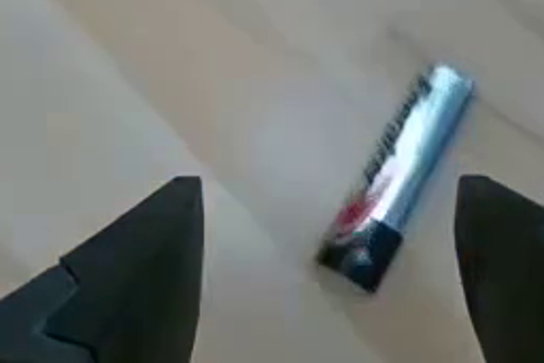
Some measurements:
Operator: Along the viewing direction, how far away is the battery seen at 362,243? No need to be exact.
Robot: I'd say 0.14 meters.
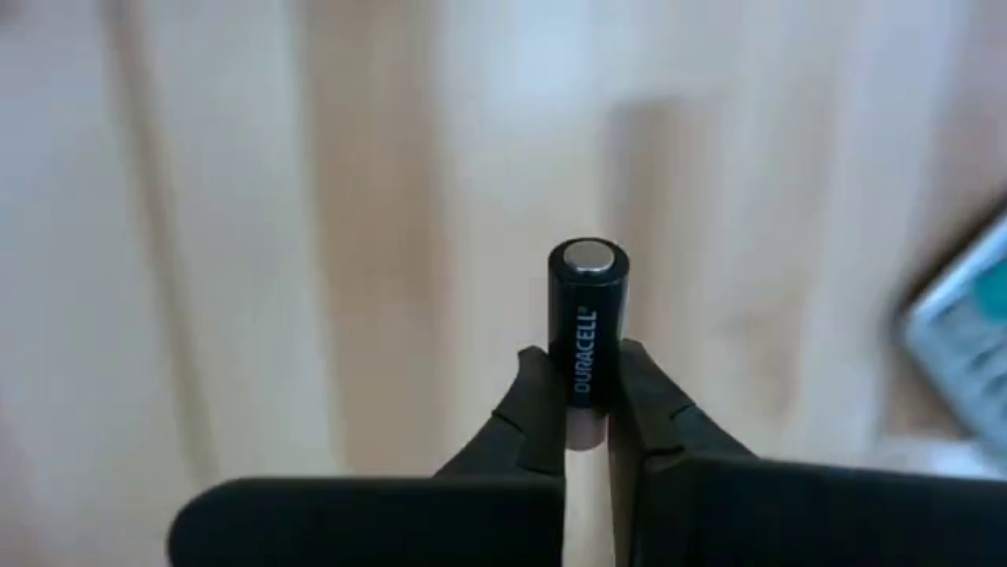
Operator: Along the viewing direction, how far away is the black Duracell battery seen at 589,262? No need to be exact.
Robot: I'd say 0.08 meters.
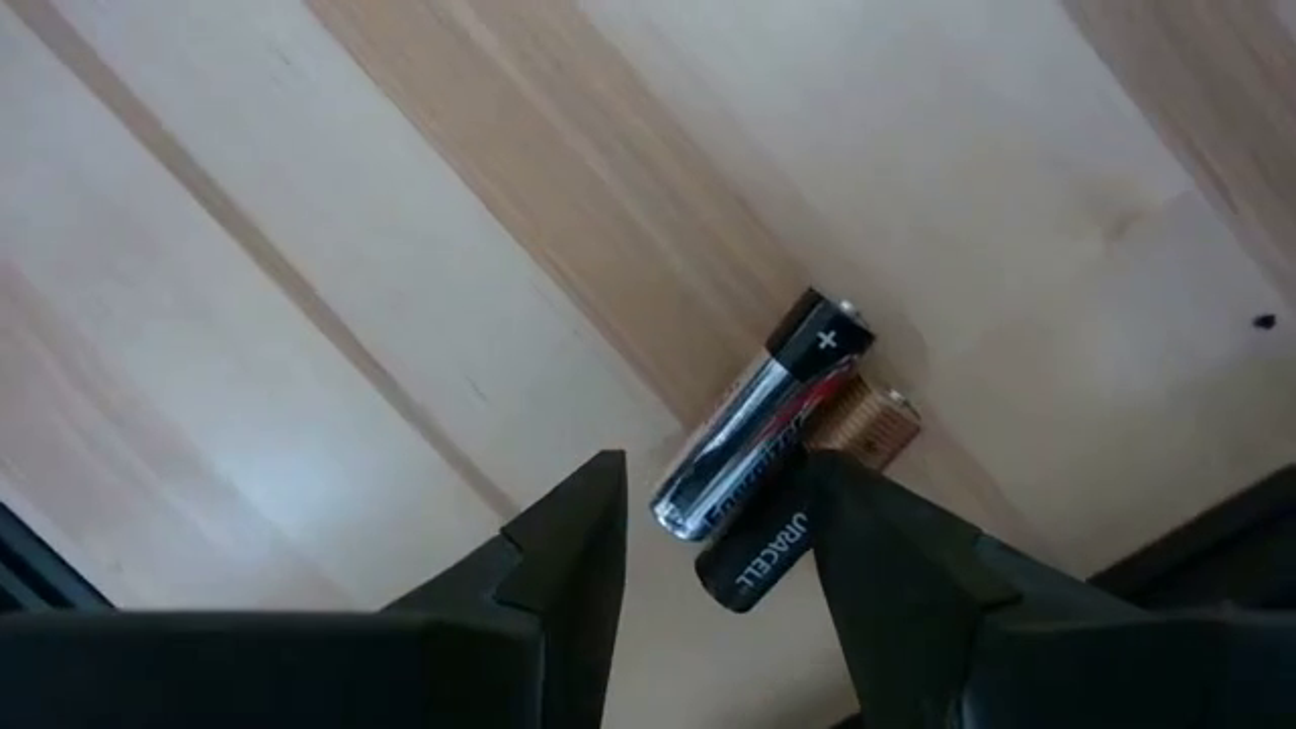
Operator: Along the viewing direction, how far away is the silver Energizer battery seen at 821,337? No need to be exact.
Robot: I'd say 0.10 meters.
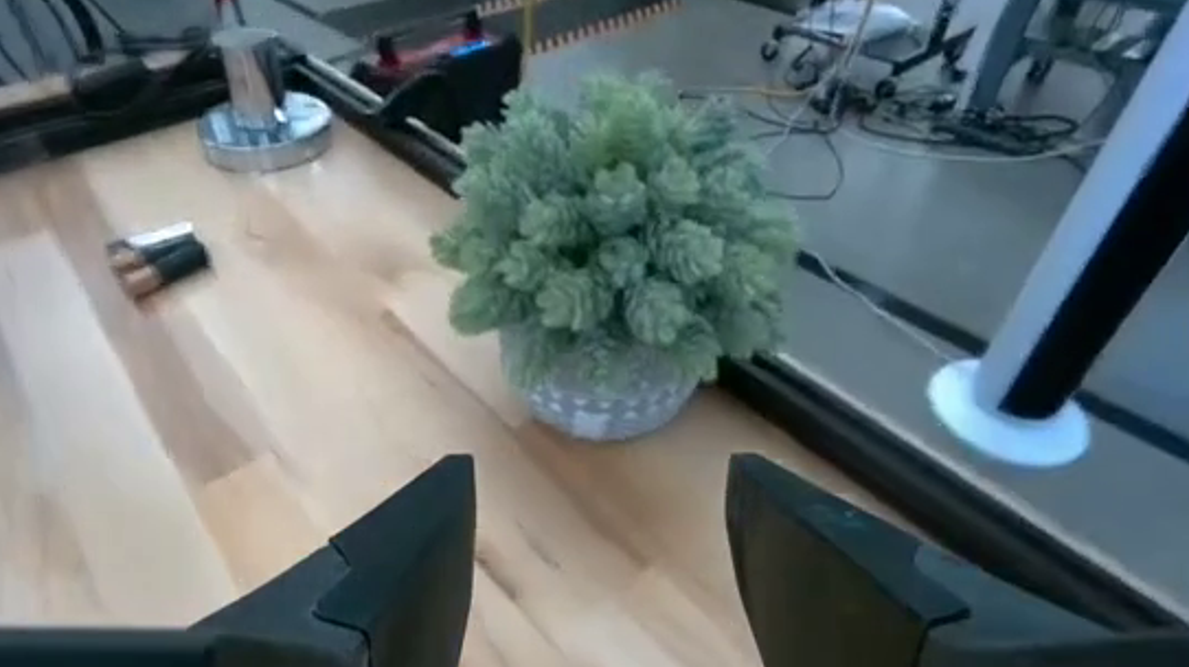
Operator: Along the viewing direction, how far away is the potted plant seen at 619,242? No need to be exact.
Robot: I'd say 0.25 meters.
